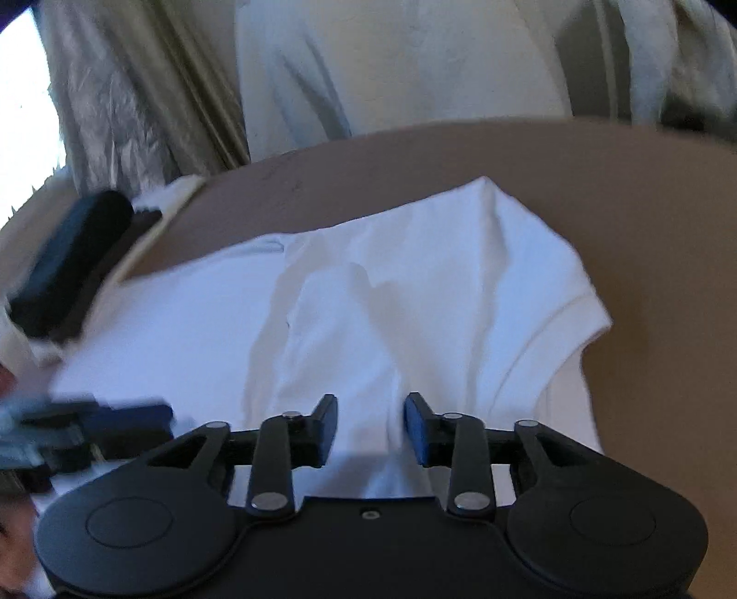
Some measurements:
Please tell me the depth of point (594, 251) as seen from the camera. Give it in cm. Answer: 23.0 cm.
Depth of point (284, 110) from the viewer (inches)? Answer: 30.3 in.
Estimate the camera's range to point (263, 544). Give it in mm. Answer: 46 mm.
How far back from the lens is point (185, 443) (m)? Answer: 0.080 m.
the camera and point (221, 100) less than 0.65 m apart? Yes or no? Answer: No.
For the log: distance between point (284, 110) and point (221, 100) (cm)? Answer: 52.0 cm.
